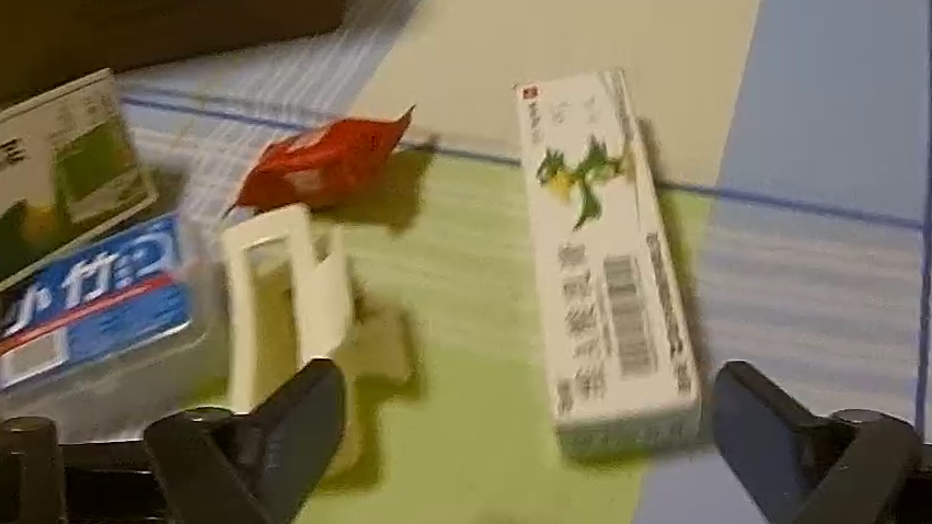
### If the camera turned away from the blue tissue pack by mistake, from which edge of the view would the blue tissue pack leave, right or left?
left

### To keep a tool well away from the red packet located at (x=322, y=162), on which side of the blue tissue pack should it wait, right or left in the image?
left

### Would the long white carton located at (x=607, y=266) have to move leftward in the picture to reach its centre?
yes

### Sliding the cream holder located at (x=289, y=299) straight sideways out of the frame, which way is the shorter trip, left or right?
left

